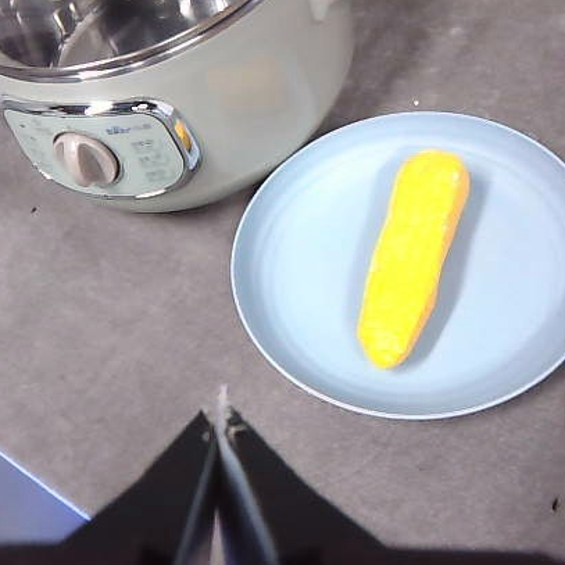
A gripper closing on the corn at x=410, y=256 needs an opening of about 0.037 m.
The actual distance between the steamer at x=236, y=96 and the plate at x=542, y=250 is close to 0.191 m.
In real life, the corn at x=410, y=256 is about 0.130 m long.
